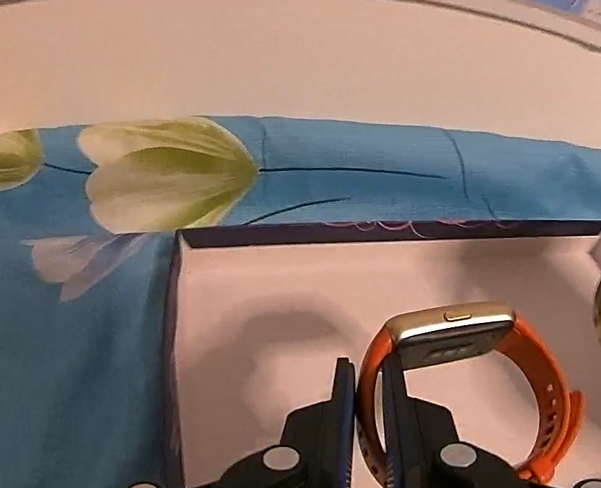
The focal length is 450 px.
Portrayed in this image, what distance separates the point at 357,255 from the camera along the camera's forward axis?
0.252 m

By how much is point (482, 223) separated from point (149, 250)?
0.198 meters

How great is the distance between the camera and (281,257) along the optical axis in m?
0.246

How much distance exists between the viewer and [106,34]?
0.813ft

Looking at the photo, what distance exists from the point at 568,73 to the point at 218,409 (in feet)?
1.118

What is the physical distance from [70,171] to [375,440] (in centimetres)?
26.6

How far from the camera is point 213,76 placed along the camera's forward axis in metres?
0.278

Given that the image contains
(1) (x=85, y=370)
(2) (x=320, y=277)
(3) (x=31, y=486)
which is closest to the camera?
(3) (x=31, y=486)

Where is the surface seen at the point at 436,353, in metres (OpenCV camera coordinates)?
(0.040, 0.032, 0.126)

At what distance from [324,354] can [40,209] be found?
225 mm

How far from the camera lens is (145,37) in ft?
0.832

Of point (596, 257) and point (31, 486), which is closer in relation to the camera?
point (31, 486)

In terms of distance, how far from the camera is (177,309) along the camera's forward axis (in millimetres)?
203

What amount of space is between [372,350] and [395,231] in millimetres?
138

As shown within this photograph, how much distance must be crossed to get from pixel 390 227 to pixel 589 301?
14.8cm

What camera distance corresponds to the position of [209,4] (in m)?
0.245

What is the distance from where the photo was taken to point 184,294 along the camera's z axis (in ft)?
0.752

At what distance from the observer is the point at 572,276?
0.269 meters

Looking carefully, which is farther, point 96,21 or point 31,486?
point 96,21

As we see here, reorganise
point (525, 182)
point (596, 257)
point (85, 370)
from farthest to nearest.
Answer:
1. point (525, 182)
2. point (596, 257)
3. point (85, 370)

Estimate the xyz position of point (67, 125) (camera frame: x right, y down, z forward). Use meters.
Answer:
(-0.168, -0.083, 0.282)

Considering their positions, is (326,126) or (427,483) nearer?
(427,483)

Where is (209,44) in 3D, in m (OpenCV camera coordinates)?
(-0.061, -0.126, 0.263)
